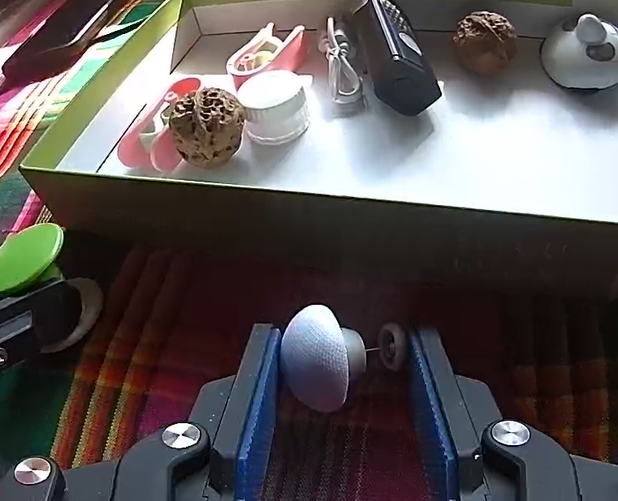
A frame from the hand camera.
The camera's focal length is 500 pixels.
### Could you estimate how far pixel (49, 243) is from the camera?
Depth: 5.6 inches.

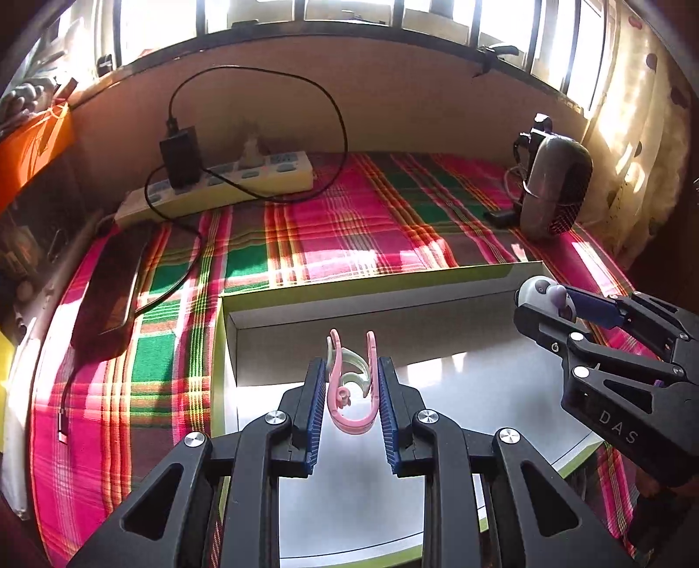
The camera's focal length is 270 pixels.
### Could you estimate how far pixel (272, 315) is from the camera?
Depth: 6.4 inches.

